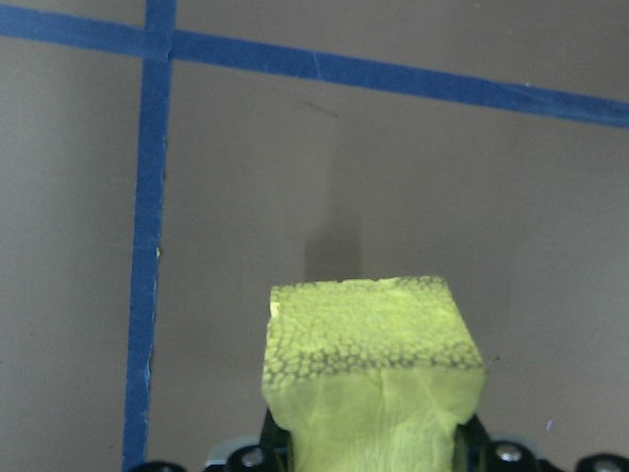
- Let me know the depth of the point at 50,321. Use a full sentence.
- The z-distance from the camera to the point at 50,321 is 20.5 cm.
- Camera-to-point at 331,380 range? Use a full sentence.
- The camera depth at the point at 331,380 is 12.5 cm.
- How far off is the point at 336,207 from whoever took this picture? Use a full sentence.
- In camera coordinates, the point at 336,207 has a depth of 19.5 cm.
- What's the length of the vector from the point at 50,321 to the point at 462,421? Use a full sentence.
- The real-world distance between the point at 50,321 and the point at 462,421 is approximately 16.6 cm.
- What's the range from the camera to the point at 491,247? Use a full sentence.
- The distance from the camera to the point at 491,247 is 20.3 cm.
- Please report the distance between the lens and the point at 462,421. Use a full sentence.
- The point at 462,421 sits 12.8 cm from the camera.
